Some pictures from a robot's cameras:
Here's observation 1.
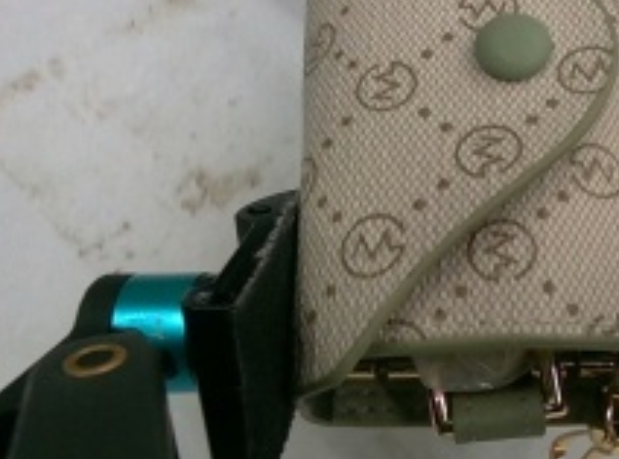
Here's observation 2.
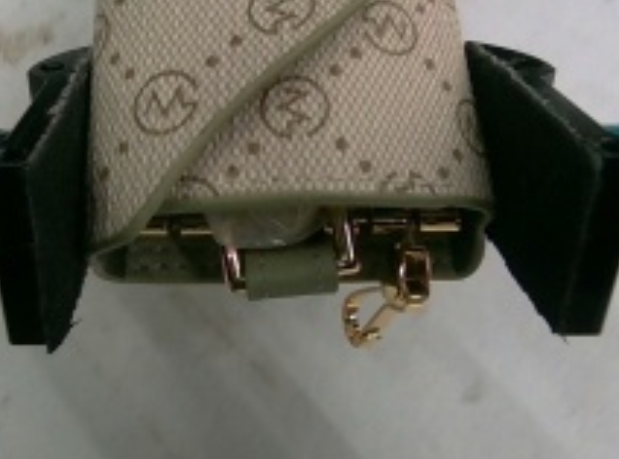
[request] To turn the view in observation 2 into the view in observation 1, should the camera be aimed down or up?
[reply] Up.
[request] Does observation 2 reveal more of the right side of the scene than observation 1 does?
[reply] Yes.
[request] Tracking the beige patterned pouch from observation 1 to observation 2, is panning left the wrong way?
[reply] No.
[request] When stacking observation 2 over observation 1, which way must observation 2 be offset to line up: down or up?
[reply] Down.
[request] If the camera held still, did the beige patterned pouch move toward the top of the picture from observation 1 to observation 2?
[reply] Yes.
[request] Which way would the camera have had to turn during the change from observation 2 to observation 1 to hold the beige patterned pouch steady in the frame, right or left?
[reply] Right.
